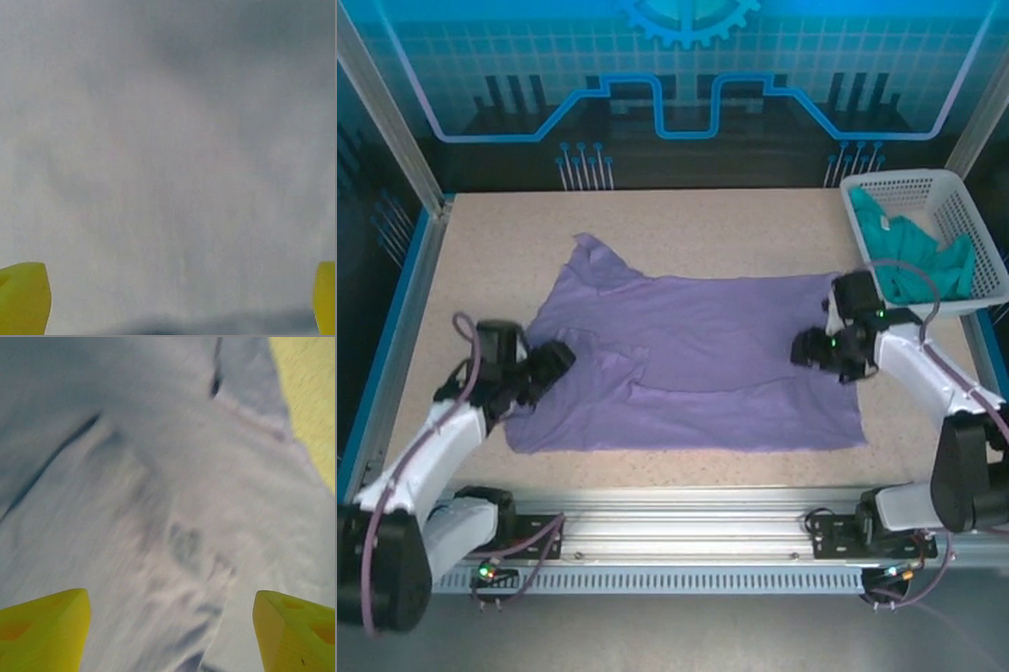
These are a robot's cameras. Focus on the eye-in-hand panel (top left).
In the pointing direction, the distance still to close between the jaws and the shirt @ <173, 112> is 4 in.
